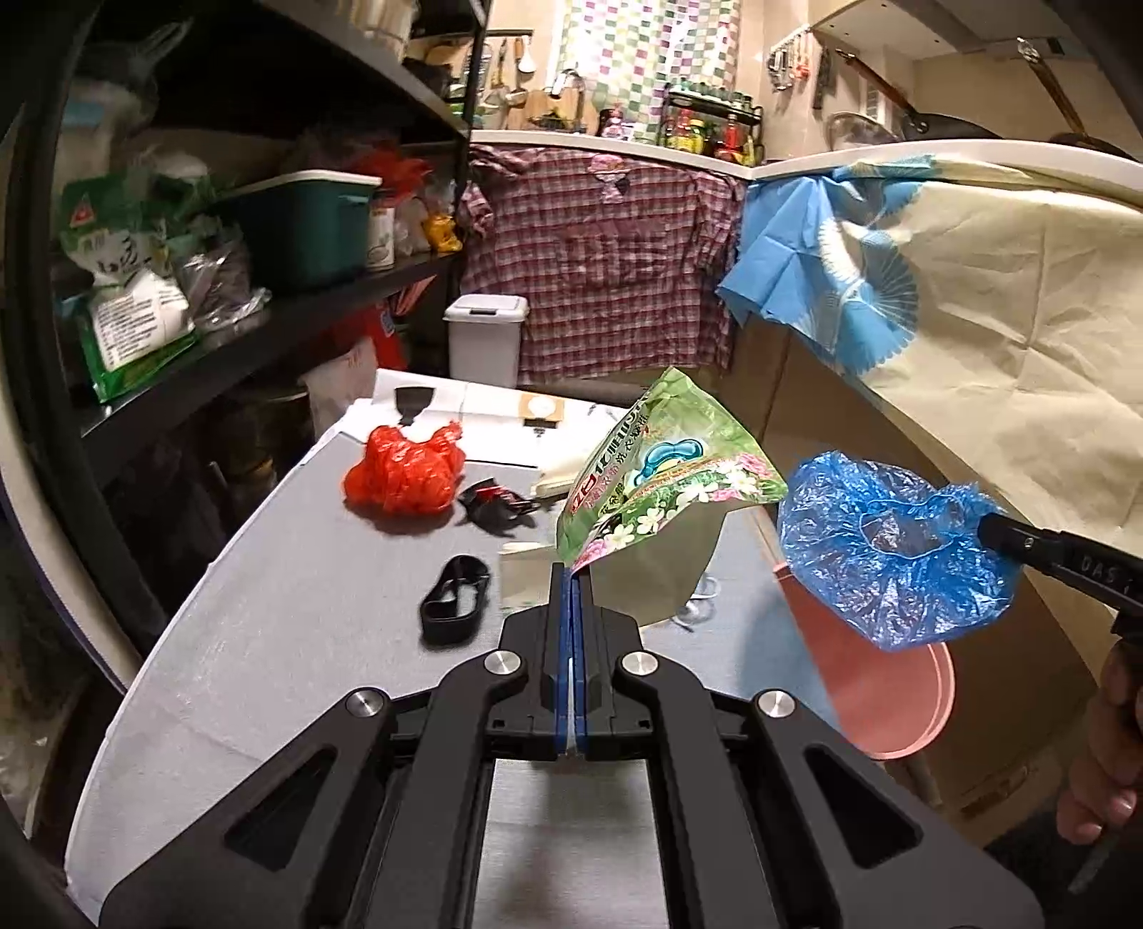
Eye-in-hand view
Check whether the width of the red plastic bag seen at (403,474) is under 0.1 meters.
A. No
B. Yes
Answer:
B
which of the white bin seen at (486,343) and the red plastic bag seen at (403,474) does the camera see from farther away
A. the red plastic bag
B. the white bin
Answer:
B
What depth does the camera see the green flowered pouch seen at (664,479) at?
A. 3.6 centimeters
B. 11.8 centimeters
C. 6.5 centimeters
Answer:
B
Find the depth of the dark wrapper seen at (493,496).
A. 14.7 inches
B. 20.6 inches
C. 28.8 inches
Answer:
A
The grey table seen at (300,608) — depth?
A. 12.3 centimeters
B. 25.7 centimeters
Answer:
B
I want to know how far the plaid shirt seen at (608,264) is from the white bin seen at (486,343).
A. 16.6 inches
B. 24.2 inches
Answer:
A
